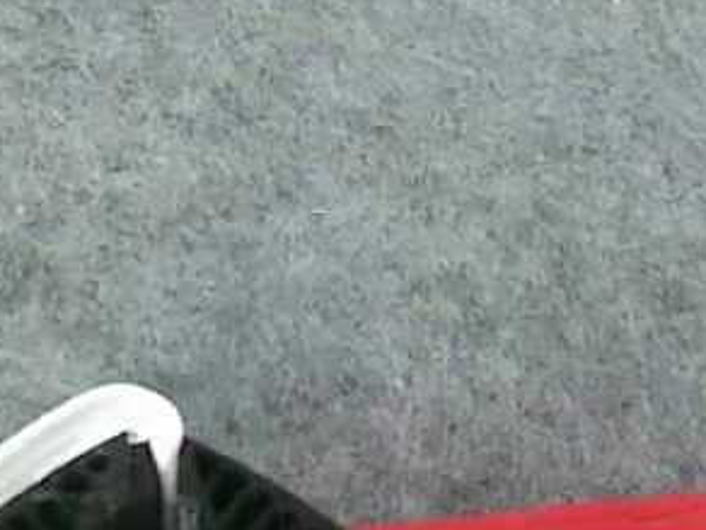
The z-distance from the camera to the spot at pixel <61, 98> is 0.20 metres.
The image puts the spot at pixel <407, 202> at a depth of 0.22 metres.
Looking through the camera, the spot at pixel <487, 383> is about 0.21 metres away.
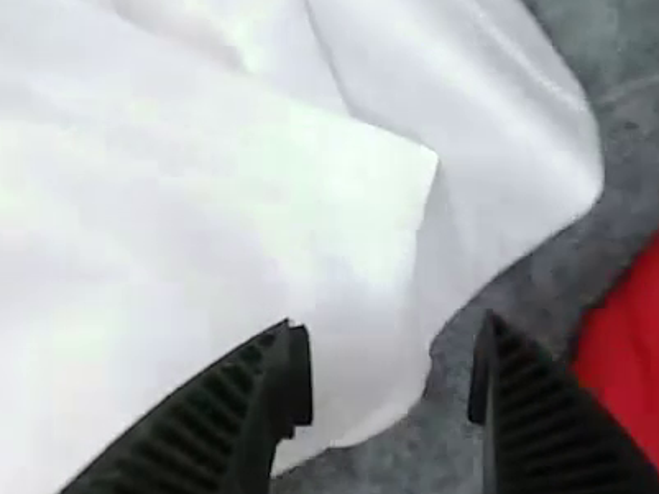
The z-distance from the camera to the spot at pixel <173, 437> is 0.10 metres.
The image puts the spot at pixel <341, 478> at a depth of 0.19 metres.
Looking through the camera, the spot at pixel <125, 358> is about 0.17 metres away.
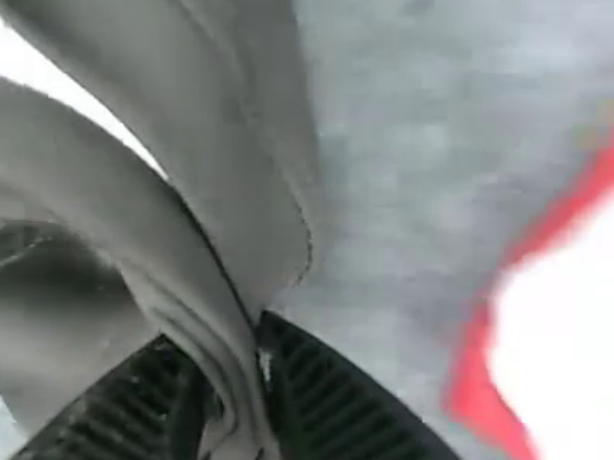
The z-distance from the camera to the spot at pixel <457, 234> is 0.23 metres.
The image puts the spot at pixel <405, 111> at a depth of 0.21 metres.
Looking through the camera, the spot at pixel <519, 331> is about 0.20 metres away.
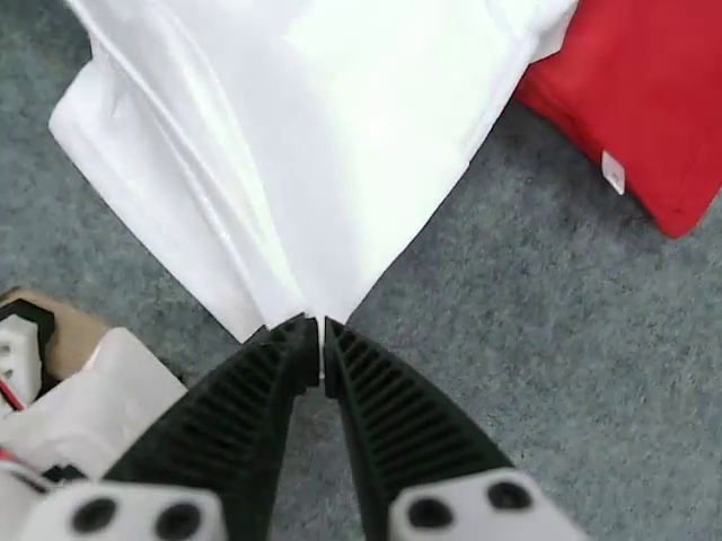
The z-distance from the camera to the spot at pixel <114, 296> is 0.20 metres.
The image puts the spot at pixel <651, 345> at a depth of 0.29 metres.
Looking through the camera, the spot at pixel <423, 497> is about 0.08 metres away.
